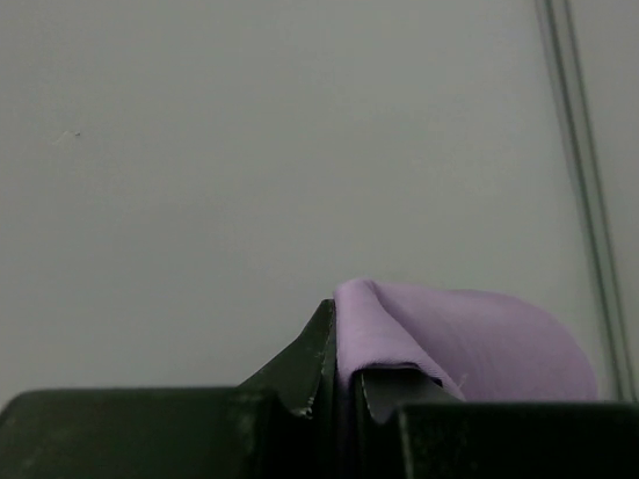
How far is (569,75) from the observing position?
0.592 metres

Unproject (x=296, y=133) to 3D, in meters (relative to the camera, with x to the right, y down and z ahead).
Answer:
(-0.018, -0.084, 0.365)

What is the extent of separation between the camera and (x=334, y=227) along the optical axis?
0.388 meters

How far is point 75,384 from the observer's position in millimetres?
280

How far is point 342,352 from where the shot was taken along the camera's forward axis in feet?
0.318

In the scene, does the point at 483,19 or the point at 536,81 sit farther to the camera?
the point at 536,81

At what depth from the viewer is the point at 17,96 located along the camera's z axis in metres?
0.264

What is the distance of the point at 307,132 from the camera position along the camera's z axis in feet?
1.217

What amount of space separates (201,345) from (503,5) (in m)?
0.497

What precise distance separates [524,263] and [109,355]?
470 mm

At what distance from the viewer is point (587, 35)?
56.9 cm

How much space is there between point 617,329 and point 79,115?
763 mm

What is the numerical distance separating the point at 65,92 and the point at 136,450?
299 mm

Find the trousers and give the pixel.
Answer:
(474, 339)

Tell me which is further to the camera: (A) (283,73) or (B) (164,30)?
(A) (283,73)

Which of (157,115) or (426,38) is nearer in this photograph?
(157,115)

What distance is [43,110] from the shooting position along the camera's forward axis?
0.888 feet

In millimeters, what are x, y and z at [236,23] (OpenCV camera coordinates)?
(-60, -157, 335)
